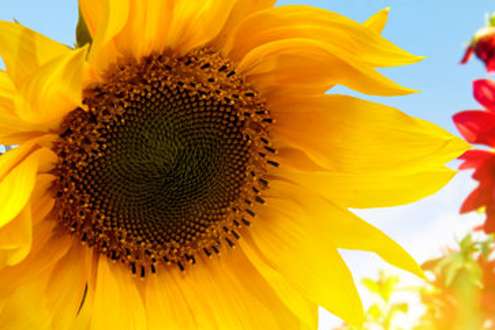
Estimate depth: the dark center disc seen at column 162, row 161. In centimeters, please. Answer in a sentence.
In camera coordinates, the dark center disc seen at column 162, row 161 has a depth of 44.8 centimeters.
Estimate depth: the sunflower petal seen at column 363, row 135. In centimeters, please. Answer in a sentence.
In camera coordinates, the sunflower petal seen at column 363, row 135 has a depth of 43.5 centimeters.
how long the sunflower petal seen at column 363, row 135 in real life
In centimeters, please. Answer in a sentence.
The object referred to as the sunflower petal seen at column 363, row 135 is roughly 8.4 centimeters long.
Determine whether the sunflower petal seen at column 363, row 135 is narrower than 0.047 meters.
yes
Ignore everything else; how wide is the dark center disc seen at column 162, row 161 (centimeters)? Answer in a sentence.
Measured across, the dark center disc seen at column 162, row 161 comes to 10.4 centimeters.
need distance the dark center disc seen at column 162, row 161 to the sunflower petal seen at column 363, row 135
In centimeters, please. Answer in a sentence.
As the crow flies, the dark center disc seen at column 162, row 161 to the sunflower petal seen at column 363, row 135 is 9.2 centimeters.
